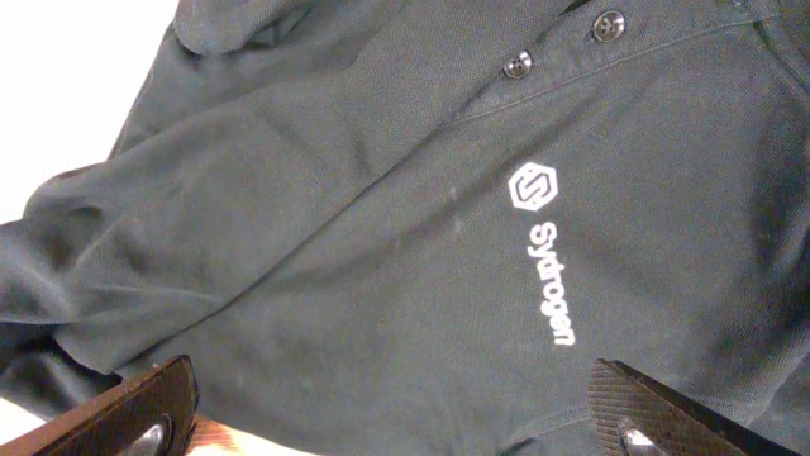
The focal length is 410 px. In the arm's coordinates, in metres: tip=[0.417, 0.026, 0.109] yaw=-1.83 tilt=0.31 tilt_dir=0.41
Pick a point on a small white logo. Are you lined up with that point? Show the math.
Small white logo: pixel (533, 183)
Where the gripper would land: (447, 252)
Gap right in the picture ≈ 0.040 m
Gap up in the picture ≈ 0.036 m
Picture right, in the arm's axes = (cos(yaw), sin(yaw)) = (cos(-1.83), sin(-1.83)) = (-0.256, -0.967)
Picture up, in the arm's axes = (-sin(yaw), cos(yaw)) = (0.967, -0.256)
Move = gap right × picture right + gap up × picture up = 0.040 × (-0.256, -0.967) + 0.036 × (0.967, -0.256) = (0.025, -0.048) m
Goal = tip + move = (0.417, 0.026) + (0.025, -0.048) = (0.442, -0.022) m
Length of the move = √(0.025² + (-0.048)²) = 0.054 m
Lined up (within 0.02 m)? 0.054 ≥ 0.02, so no
